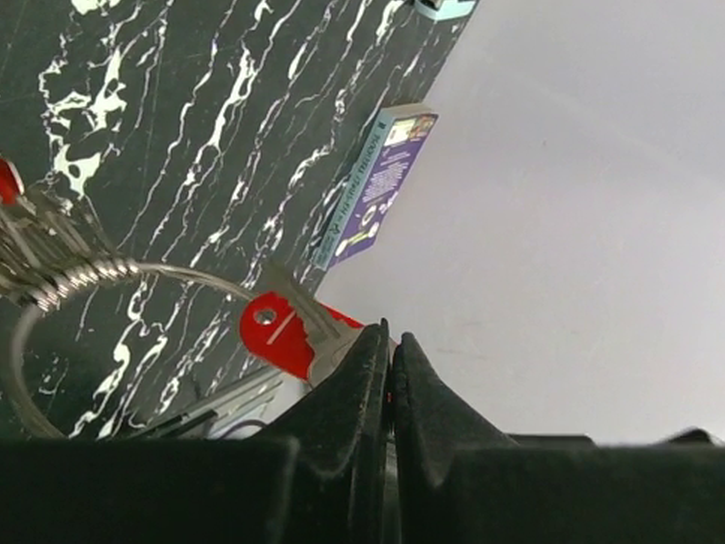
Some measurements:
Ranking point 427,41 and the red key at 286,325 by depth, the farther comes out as point 427,41.
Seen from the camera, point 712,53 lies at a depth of 0.667 meters.
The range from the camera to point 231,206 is 0.437 meters.
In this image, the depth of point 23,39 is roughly 0.219 meters.
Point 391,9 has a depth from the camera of 0.485 meters.
